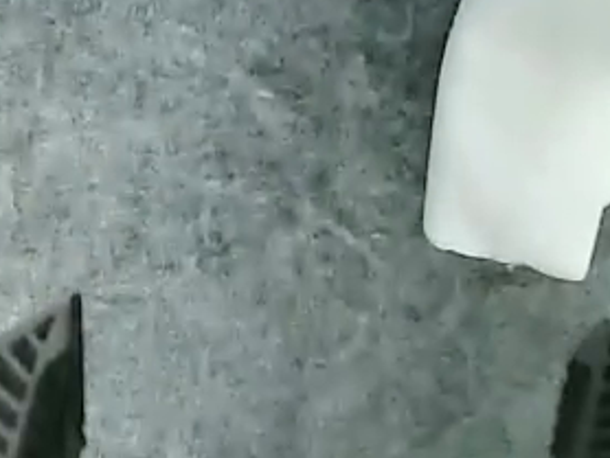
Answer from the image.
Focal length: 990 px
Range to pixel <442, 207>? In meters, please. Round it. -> Roughly 0.25 m.
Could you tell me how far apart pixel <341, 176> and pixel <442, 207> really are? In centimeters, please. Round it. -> Roughly 3 cm in a straight line.
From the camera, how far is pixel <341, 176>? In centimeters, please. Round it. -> Close to 24 cm.
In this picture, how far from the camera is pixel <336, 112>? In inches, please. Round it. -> Around 9 in.
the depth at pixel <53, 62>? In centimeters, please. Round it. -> It's roughly 22 cm from the lens.
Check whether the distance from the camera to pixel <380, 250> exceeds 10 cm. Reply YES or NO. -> YES
